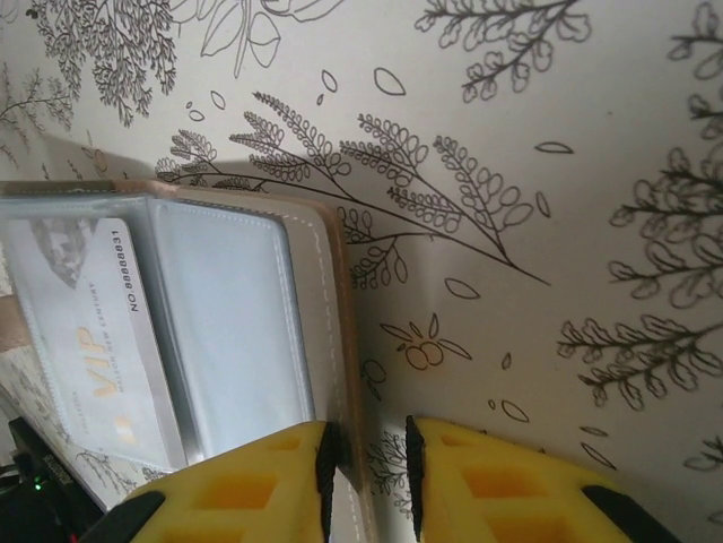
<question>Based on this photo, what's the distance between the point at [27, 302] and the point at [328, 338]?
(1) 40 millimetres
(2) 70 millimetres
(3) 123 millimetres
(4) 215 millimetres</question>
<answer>3</answer>
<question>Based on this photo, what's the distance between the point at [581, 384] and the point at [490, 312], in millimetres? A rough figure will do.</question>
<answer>17 millimetres</answer>
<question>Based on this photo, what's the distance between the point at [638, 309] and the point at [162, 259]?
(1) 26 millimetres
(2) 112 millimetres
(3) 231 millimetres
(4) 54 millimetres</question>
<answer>2</answer>
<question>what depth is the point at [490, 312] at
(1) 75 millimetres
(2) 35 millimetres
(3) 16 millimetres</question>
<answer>1</answer>
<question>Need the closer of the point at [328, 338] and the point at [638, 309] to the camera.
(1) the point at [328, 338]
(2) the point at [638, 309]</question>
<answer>2</answer>
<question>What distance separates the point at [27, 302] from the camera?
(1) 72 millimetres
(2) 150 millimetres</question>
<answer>2</answer>
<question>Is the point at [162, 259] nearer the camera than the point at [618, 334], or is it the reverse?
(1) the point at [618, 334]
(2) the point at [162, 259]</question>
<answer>1</answer>
